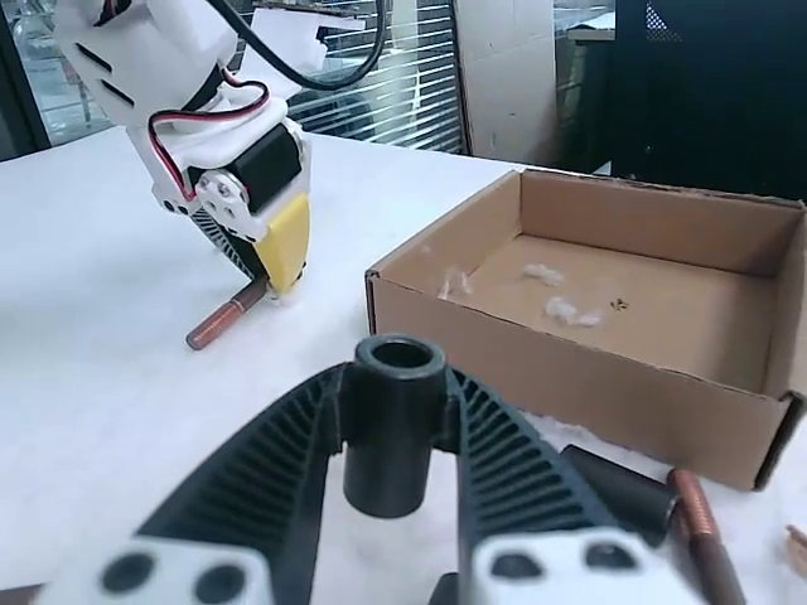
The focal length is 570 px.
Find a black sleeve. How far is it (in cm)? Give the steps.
Pixel: (394, 422)
Edge pixels: (393, 335), (393, 518)
Apparent span = 518 - 335 = 183 px
Physical span ≈ 4.2 cm
Depth = focal length * physical span / apparent span = 570 * 4.2 / 183 = 13.1 cm
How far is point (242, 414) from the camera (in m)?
0.243
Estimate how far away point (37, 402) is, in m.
0.251
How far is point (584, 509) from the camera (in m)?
0.088
